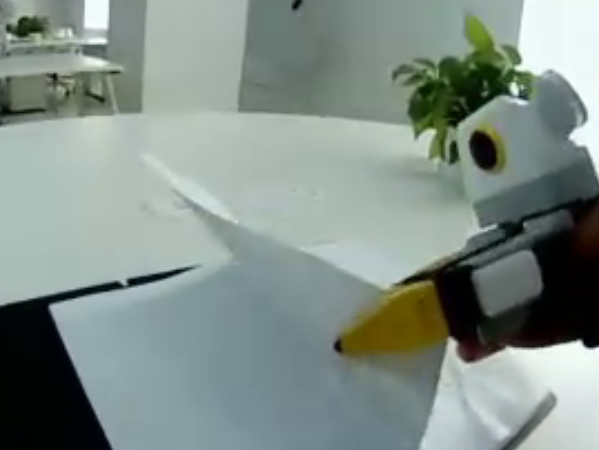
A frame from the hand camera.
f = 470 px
Checking: how far is the spot at column 205, row 422 from my camera right now?
27.5 centimetres
Is the spot at column 261, row 52 in front of the spot at column 359, row 424, as seen from the camera? (yes/no)
no
farther from camera: the spot at column 234, row 161 or the spot at column 281, row 50?
the spot at column 281, row 50
How far is the spot at column 205, row 422 located from the spot at column 335, row 76?
321.3 centimetres
